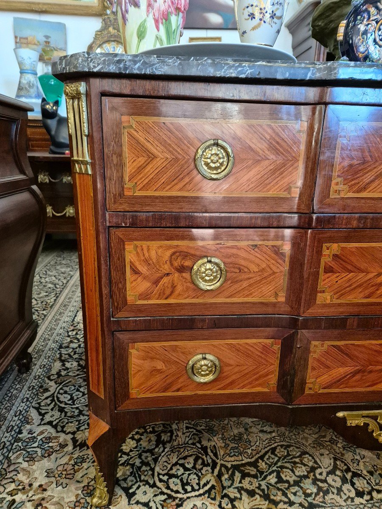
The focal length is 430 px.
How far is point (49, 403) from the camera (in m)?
0.770
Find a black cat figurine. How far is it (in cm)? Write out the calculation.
Location: (55, 127)
Endpoints: (44, 97), (63, 153)
Span in the image = sqrt((63 - 44)^2 + (153 - 97)^2) = 59 px
True span: about 20.3 cm
Distance = focal length * true span / span in the image = 430 * 20.3 / 59 = 147.9 cm
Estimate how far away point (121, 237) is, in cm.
50.8
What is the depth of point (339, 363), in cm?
56.8
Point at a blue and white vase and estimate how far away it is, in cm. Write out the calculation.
Location: (29, 79)
Endpoints: (24, 48), (35, 117)
Span in the image = sqrt((35 - 24)^2 + (117 - 48)^2) = 70 px
True span: about 25.9 cm
Distance = focal length * true span / span in the image = 430 * 25.9 / 70 = 159.1 cm
